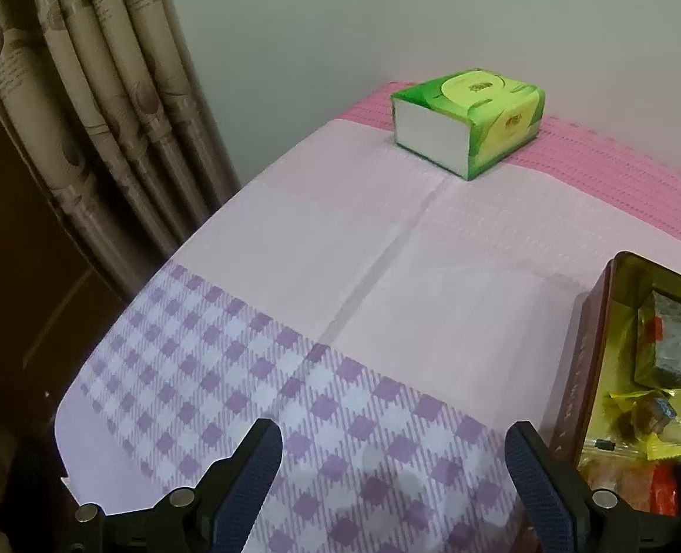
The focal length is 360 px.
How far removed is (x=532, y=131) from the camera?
1.068ft

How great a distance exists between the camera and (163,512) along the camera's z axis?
6.3 cm

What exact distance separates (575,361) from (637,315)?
7.8cm

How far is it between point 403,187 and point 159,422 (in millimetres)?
268

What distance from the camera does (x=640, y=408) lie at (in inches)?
5.51

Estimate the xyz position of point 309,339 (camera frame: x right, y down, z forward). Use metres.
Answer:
(-0.020, 0.040, 0.228)

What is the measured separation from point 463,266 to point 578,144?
9.89 inches

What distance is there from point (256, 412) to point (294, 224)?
0.158 meters

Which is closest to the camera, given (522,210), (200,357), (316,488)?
(316,488)

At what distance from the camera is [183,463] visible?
0.620 ft

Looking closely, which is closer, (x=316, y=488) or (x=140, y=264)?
(x=316, y=488)

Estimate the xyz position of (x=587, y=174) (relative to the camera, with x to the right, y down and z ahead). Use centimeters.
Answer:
(24.5, -11.5, 29.8)

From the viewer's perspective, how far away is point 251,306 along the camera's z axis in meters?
0.254

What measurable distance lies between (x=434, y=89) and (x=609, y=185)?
7.84 inches

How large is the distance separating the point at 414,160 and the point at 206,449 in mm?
300

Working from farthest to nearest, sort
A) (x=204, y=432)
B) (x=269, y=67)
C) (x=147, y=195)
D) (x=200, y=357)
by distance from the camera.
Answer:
(x=147, y=195), (x=269, y=67), (x=200, y=357), (x=204, y=432)

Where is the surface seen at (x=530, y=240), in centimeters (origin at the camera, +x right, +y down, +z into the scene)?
(14.4, -3.1, 25.1)

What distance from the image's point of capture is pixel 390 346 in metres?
0.215

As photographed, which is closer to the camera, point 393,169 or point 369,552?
point 369,552

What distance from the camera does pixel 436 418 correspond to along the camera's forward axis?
181 millimetres

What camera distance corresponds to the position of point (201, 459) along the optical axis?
0.620 ft

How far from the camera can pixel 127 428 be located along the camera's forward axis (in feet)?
0.690

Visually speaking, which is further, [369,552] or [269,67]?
[269,67]
